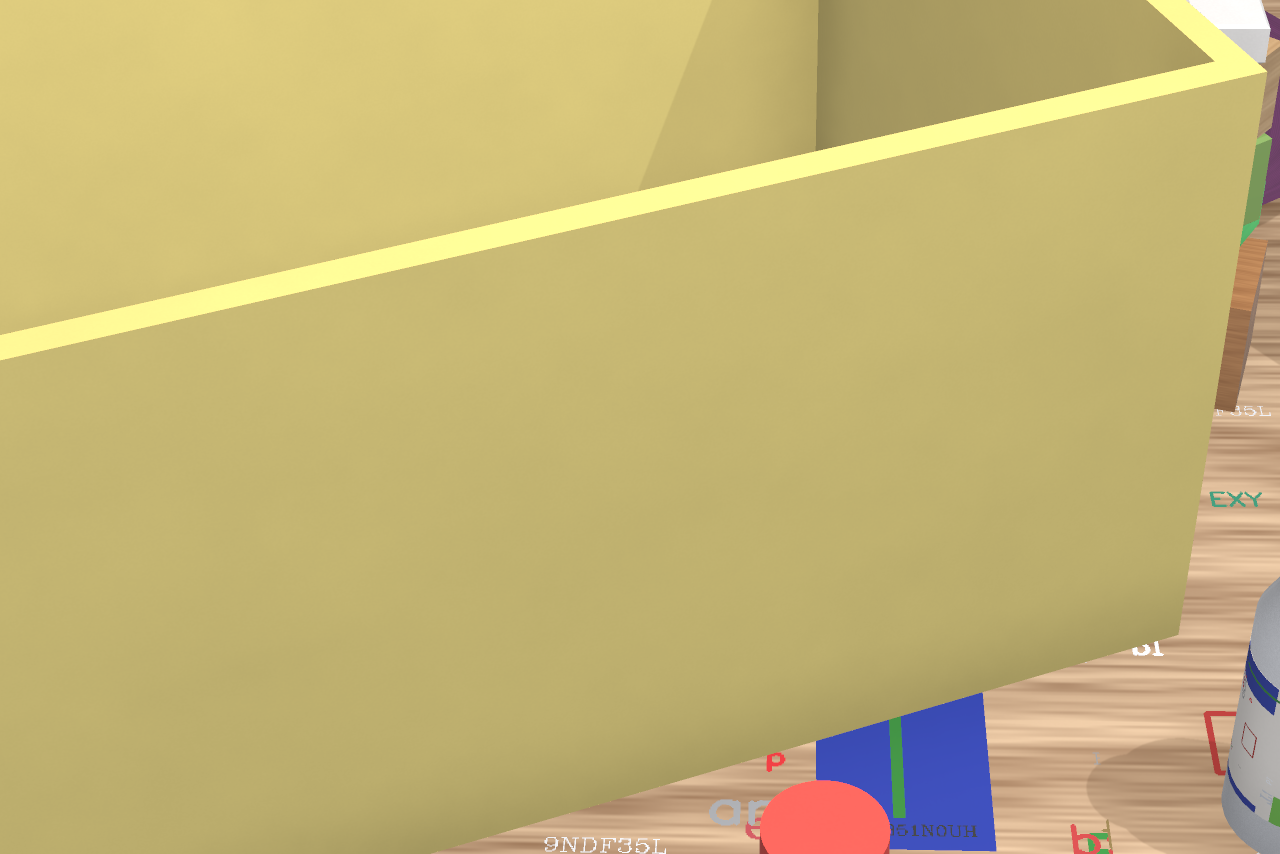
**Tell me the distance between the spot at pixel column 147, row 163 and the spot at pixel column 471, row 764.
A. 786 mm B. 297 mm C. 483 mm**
B

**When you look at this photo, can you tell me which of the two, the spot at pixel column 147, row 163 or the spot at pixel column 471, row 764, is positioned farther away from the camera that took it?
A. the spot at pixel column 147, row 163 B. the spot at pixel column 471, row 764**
A

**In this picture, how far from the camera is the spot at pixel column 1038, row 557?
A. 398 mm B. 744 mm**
B

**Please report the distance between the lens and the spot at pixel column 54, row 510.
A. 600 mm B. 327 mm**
A

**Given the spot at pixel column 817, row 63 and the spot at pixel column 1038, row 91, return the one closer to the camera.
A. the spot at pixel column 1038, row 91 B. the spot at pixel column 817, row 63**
A

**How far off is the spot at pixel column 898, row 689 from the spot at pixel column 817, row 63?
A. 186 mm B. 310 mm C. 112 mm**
B

